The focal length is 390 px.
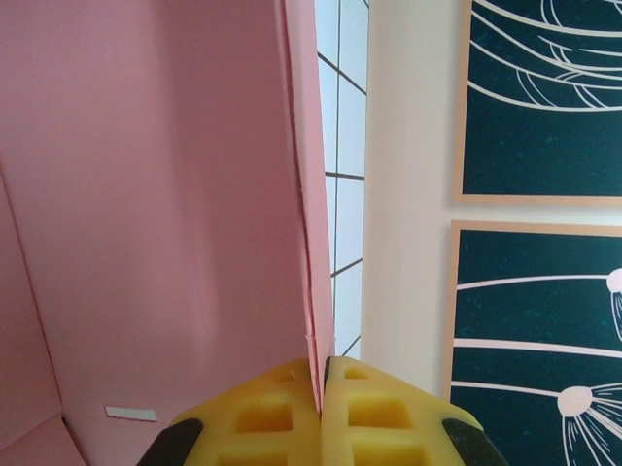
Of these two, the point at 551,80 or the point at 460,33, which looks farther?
the point at 460,33

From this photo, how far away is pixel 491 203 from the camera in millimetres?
453

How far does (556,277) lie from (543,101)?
198 mm

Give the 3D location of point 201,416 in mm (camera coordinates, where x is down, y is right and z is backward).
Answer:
(30, -18, -64)

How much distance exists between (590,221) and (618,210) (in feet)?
0.09

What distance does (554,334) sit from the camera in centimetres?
44.1

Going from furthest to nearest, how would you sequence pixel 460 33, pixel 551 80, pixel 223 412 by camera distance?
pixel 460 33
pixel 551 80
pixel 223 412

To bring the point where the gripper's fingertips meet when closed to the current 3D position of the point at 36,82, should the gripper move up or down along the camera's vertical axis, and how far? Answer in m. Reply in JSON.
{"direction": "up", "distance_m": 0.083}

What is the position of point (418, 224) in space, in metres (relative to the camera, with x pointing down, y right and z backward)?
(-0.016, 0.137, -0.487)

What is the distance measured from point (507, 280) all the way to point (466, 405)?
17.2 cm

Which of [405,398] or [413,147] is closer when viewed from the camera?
[405,398]

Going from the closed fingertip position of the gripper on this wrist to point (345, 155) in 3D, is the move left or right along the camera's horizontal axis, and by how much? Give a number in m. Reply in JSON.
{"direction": "right", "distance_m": 0.034}

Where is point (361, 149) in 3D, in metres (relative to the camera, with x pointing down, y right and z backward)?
(-0.103, 0.059, -0.449)

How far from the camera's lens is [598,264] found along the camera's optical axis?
16.44 inches

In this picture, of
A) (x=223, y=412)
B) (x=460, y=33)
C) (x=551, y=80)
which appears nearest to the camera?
(x=223, y=412)

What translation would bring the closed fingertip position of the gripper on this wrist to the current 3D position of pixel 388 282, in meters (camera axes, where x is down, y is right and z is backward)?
(0.025, 0.100, -0.413)

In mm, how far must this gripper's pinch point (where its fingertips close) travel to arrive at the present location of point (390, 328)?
442

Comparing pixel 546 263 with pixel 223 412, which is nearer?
pixel 223 412

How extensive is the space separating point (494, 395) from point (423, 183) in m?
0.28

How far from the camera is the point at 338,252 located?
39.6 cm

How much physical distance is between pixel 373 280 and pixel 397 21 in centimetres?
32.6

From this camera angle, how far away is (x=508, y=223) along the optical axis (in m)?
0.45

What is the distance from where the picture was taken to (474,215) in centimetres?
46.1

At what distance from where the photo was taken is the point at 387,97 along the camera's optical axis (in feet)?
1.58

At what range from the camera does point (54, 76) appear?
0.12 metres

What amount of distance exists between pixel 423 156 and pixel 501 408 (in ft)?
1.07

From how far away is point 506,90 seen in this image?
1.427ft
